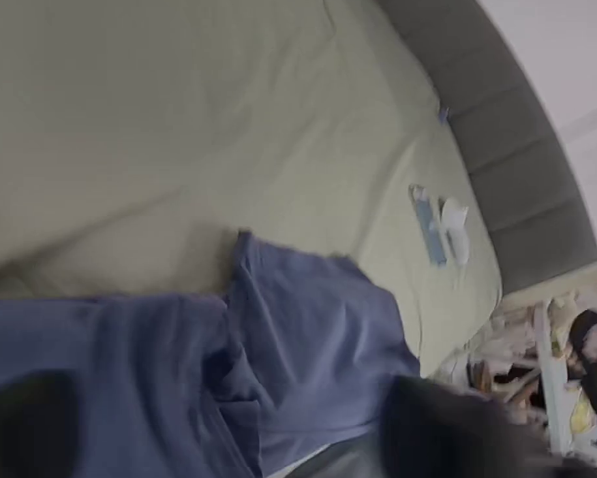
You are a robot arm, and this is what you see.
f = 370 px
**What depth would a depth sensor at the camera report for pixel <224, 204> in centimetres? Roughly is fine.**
About 28 cm

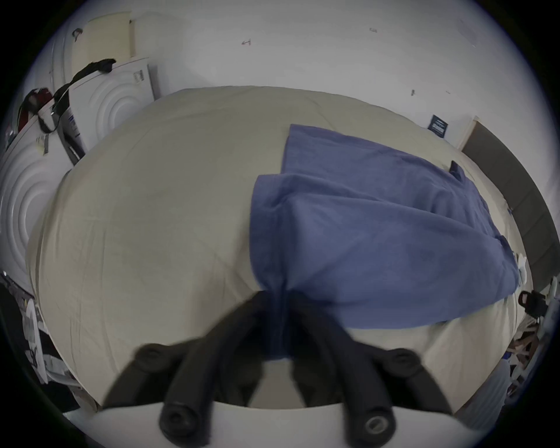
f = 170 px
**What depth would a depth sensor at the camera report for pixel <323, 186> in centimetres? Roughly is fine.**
About 17 cm

